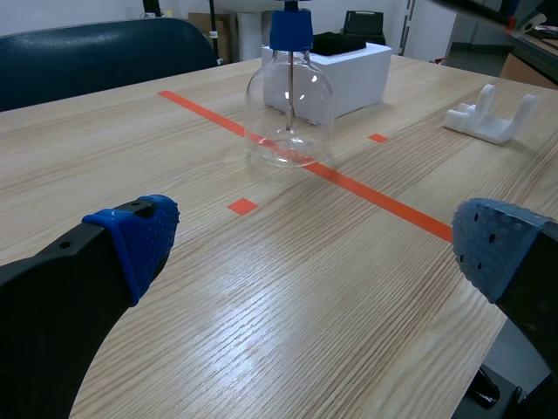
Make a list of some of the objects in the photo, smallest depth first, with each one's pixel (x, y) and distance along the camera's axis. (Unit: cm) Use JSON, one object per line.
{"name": "clear glass bottle", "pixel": [289, 122], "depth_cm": 33.3}
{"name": "white plastic holder", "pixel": [475, 120], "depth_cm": 43.7}
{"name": "black cloth", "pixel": [327, 44], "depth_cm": 45.8}
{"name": "white box", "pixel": [357, 79], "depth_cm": 46.6}
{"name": "black chair", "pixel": [37, 67], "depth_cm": 51.4}

